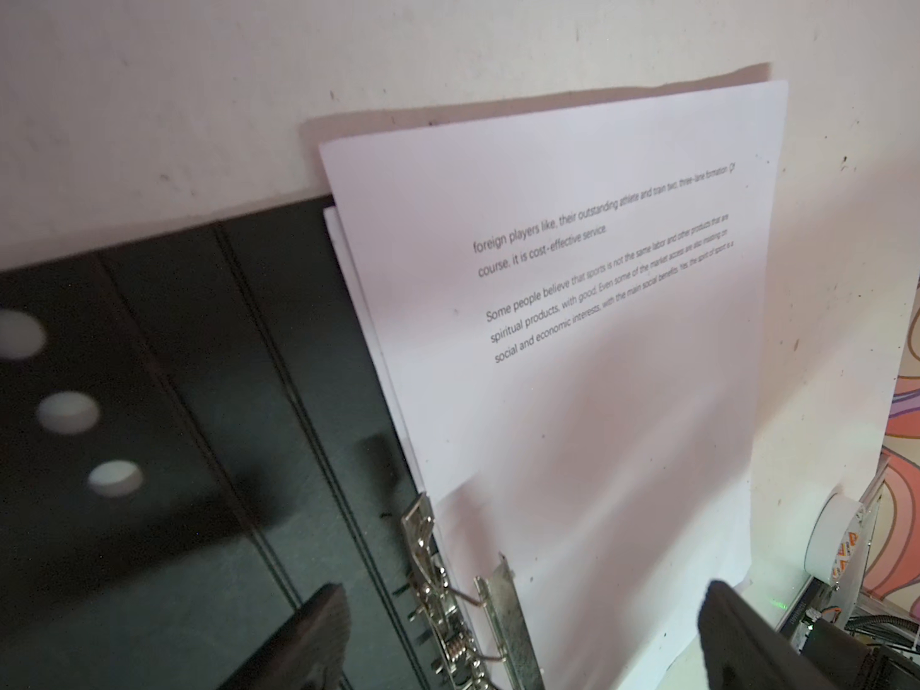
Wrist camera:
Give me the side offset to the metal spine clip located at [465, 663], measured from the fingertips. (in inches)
Around 0.7 in to the left.
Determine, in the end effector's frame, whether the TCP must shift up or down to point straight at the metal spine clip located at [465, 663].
Move the gripper down.
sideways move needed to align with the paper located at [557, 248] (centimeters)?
I'd say 1.6 cm to the right.
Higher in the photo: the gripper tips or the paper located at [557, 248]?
The paper located at [557, 248] is higher in the photo.
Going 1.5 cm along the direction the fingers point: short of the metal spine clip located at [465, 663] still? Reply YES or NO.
YES
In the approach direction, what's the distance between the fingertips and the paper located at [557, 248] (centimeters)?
Approx. 8.1 cm.
